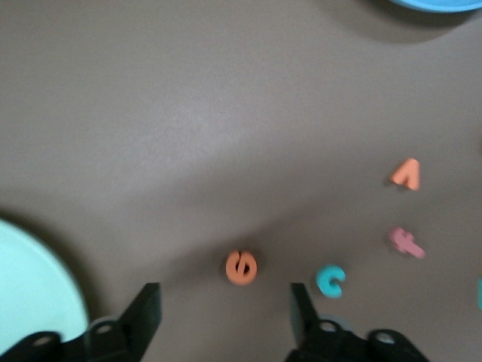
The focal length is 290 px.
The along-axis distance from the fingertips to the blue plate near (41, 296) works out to 2.4 inches.
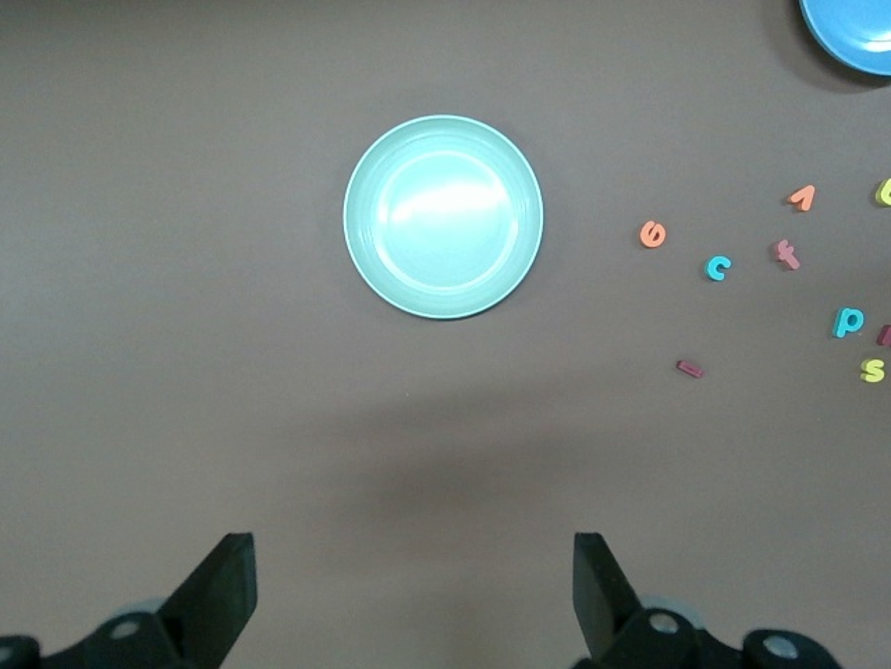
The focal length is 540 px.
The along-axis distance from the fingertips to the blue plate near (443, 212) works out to 15.7 inches.
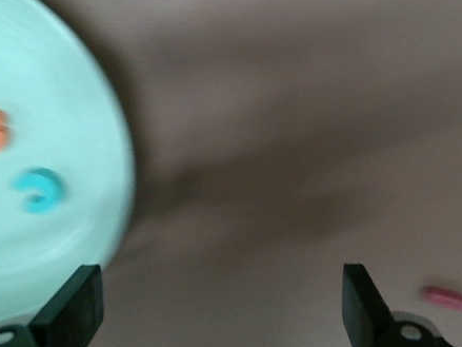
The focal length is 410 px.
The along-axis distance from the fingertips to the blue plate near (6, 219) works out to 2.4 inches.
